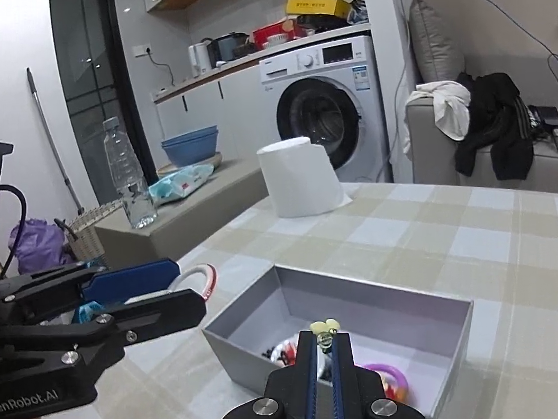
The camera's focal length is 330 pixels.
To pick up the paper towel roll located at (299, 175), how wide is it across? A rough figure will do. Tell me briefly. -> About 12 centimeters, judging by the image.
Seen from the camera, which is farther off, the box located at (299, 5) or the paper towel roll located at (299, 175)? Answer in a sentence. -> The box is the farther one.
